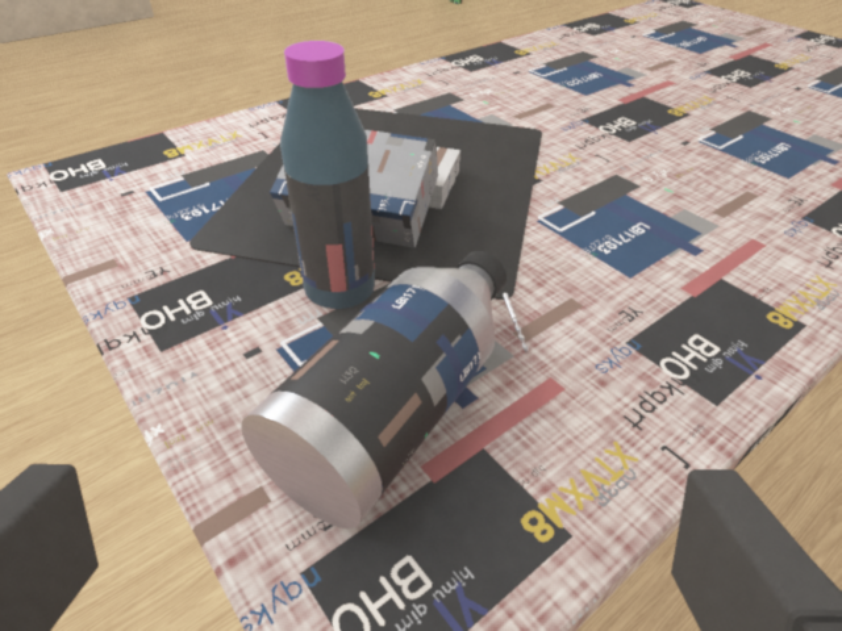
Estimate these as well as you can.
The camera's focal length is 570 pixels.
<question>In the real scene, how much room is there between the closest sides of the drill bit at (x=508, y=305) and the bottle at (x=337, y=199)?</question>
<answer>8.8 cm</answer>
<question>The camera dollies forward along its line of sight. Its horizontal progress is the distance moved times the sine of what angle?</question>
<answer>47°</answer>
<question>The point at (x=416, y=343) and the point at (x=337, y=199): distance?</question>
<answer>10.6 cm</answer>
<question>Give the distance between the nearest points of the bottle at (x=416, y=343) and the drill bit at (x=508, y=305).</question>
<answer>2.1 cm</answer>
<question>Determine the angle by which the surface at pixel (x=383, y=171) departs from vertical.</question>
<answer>70°</answer>
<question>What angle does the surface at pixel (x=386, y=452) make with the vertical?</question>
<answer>23°</answer>
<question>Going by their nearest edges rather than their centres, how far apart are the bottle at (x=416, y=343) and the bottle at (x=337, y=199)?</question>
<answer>3.8 cm</answer>
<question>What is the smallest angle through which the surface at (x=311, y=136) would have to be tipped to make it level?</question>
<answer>70°</answer>
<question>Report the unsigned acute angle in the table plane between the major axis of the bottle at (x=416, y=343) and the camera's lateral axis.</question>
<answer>57°</answer>
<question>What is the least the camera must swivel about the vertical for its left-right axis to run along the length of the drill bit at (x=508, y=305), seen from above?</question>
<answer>82°</answer>
